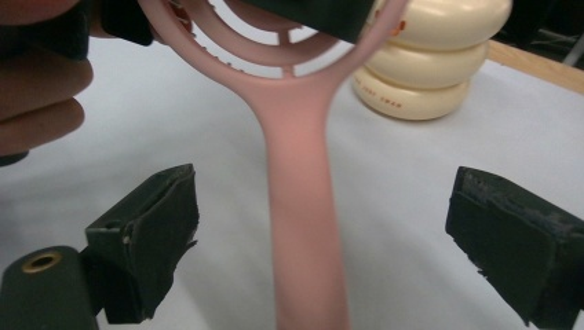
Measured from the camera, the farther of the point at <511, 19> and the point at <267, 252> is the point at <511, 19>.
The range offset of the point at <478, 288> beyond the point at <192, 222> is 7.8 centimeters.
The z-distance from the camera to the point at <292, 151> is 10.5 centimeters.
